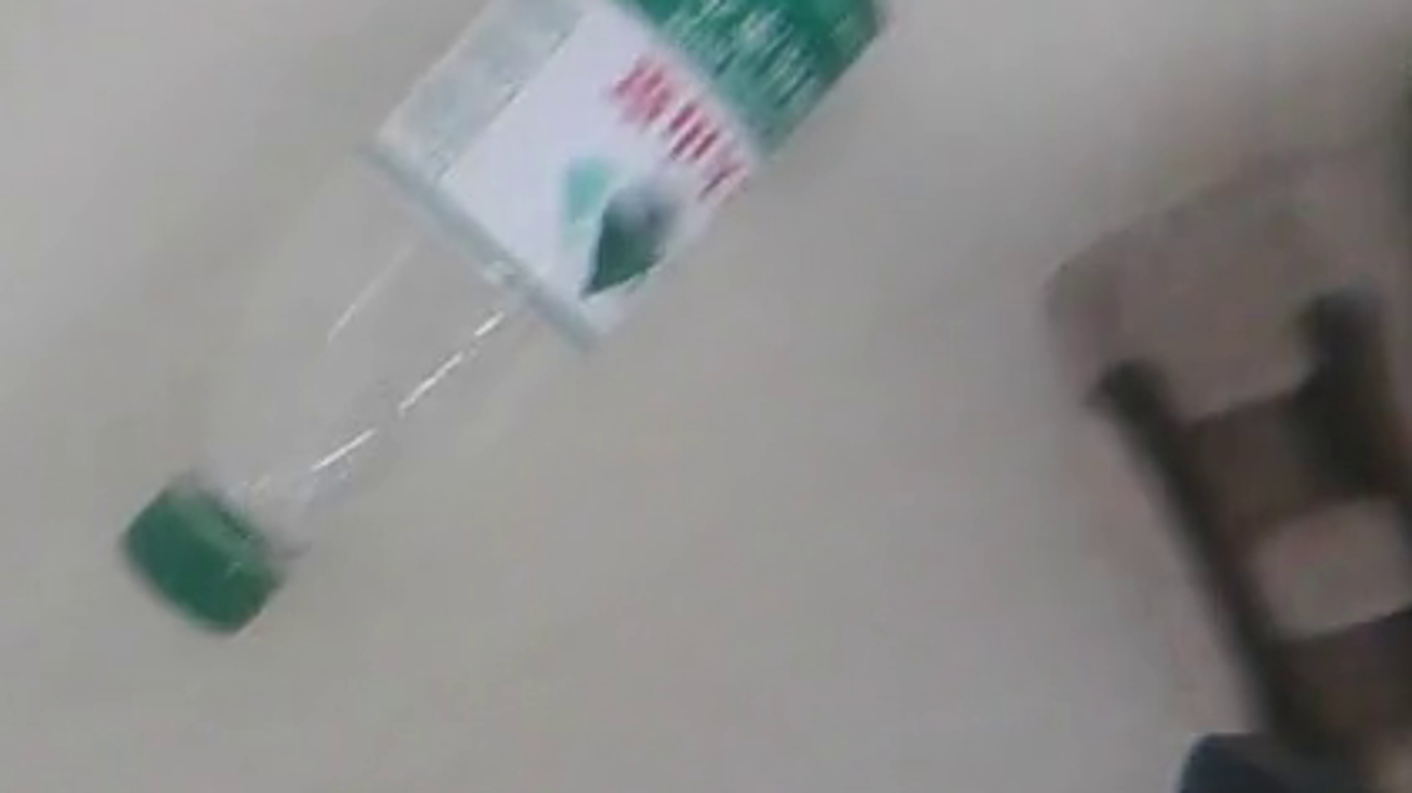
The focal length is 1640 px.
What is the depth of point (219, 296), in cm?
39.0
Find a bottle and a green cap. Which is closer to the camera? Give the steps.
Bottle: at (690, 15), depth ≈ 31.1 cm
Green cap: at (192, 543), depth ≈ 34.3 cm
Compare the depths: 31.1 < 34.3
Closer to the camera: bottle
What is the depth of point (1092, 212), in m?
0.357
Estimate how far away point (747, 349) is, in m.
0.368
